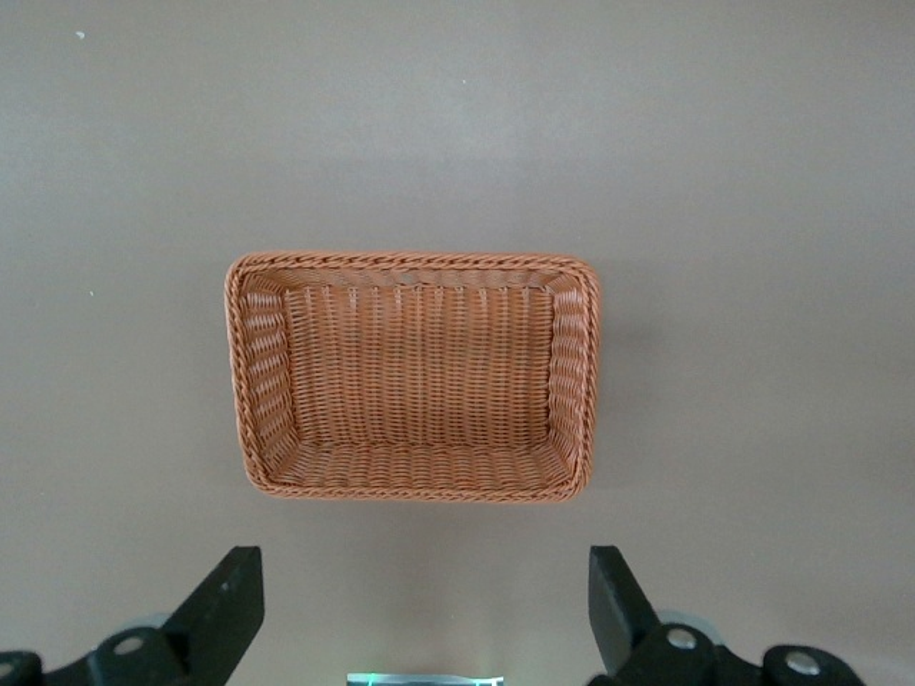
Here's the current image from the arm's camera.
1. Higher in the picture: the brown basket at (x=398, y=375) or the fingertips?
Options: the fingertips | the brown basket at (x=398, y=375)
the brown basket at (x=398, y=375)
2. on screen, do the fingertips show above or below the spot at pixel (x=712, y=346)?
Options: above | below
below
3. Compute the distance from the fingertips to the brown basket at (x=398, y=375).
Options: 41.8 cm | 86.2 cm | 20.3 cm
41.8 cm
